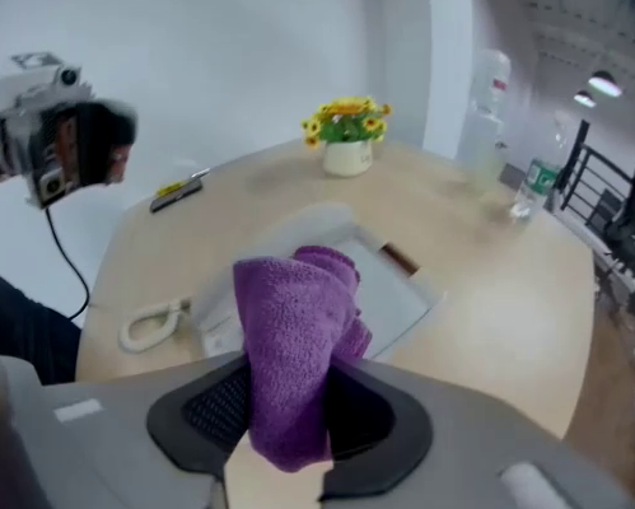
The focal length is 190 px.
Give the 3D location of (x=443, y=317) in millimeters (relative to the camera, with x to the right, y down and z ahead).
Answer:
(147, 71, 200)

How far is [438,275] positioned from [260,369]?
251 millimetres

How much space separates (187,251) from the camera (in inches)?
11.99

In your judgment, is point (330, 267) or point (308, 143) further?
point (308, 143)

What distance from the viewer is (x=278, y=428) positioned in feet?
0.221

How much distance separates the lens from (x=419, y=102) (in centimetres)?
75.6

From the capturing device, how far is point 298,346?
0.264 ft

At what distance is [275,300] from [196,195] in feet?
1.749

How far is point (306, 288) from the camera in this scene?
0.094 meters

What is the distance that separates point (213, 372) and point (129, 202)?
795 mm

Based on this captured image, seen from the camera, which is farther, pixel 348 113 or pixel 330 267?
pixel 348 113

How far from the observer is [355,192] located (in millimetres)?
394

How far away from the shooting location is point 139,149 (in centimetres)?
43.5

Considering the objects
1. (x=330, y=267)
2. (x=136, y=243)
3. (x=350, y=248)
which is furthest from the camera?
(x=136, y=243)

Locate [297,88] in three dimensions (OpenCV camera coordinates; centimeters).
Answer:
(-6.3, -66.8, 63.4)

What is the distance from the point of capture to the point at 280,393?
72mm

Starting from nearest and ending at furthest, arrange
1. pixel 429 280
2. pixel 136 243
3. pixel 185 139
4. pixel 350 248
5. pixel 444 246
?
pixel 429 280 < pixel 350 248 < pixel 444 246 < pixel 136 243 < pixel 185 139

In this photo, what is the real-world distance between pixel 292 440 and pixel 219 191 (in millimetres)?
537

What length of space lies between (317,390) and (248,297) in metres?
0.057

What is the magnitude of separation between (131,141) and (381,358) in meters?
0.242

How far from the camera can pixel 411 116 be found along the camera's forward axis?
83.1 centimetres

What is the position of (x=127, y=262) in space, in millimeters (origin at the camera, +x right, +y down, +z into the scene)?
(-402, 14, 296)

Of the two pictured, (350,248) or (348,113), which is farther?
(348,113)
